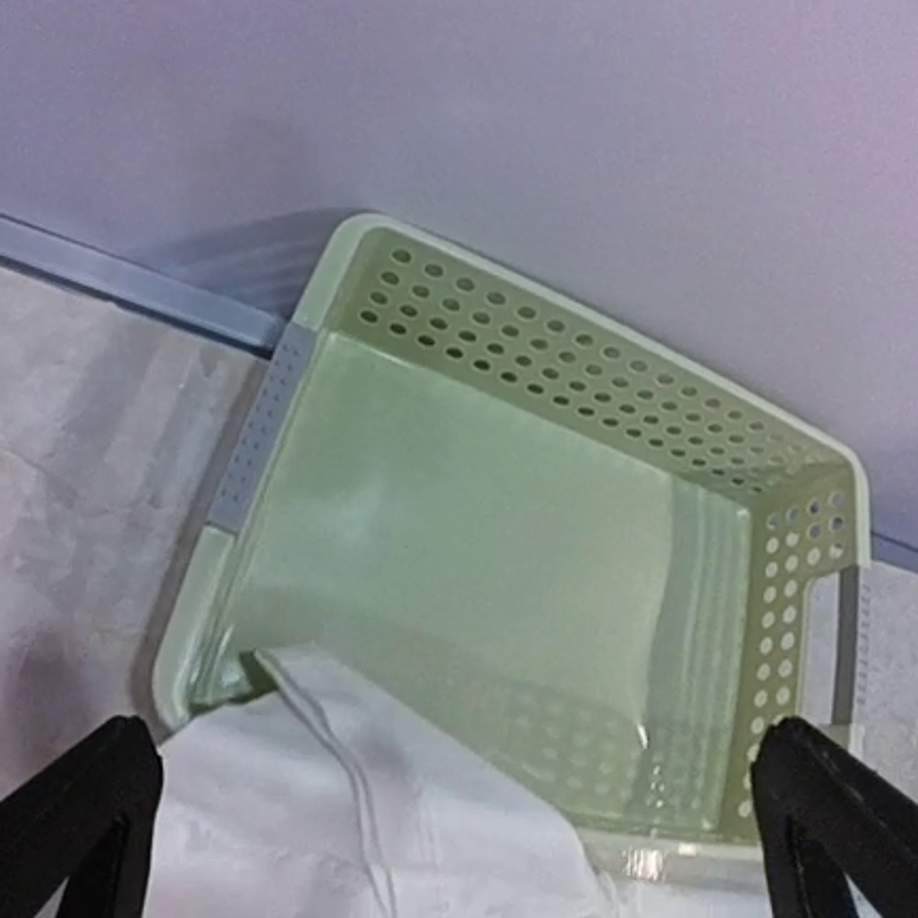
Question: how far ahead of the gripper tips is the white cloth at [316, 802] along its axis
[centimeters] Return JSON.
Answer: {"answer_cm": 6.2}

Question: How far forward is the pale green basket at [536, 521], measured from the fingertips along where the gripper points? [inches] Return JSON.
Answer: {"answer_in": 9.0}

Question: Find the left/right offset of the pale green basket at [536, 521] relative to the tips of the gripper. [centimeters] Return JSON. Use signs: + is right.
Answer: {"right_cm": 3.9}

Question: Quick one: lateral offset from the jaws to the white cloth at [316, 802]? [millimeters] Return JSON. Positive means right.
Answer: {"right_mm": -43}

